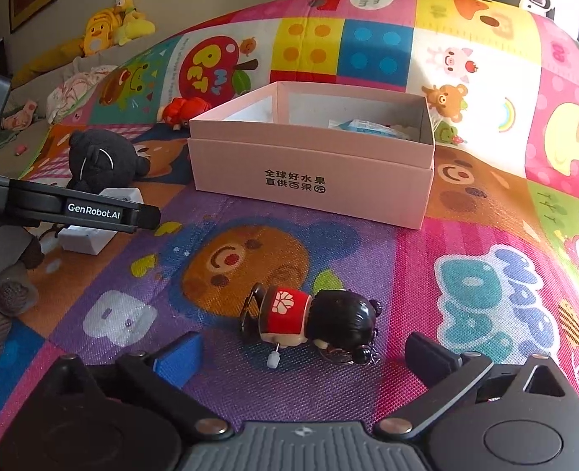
**camera to point (x=442, y=108) distance pls
A) 20.0cm
B) 38.2cm**
B)

**How far away from the viewer does point (x=137, y=168) sit?
A) 30.6cm
B) 14.8cm
C) 62.9cm**
A)

**Depth of point (x=271, y=36) from the viewer?
A) 23.7cm
B) 41.4cm
C) 13.6cm**
B)

**Distance from camera to point (x=182, y=114) minus distance to point (x=365, y=187): what is it?
A) 2.8cm
B) 10.4cm
C) 5.4cm
D) 20.0cm**
D)

**If you stretched a string from point (x=442, y=108) straight to point (x=512, y=166), how long would it be?
A) 22.0cm
B) 13.5cm
C) 8.2cm**
B)

**I want to know how far point (x=512, y=166) is from the camera.
A) 67.9cm
B) 36.5cm**
B)

**How far away does point (x=62, y=161) sit from the point where this was shot?
A) 24.8cm
B) 43.7cm
C) 76.8cm
D) 14.1cm**
B)

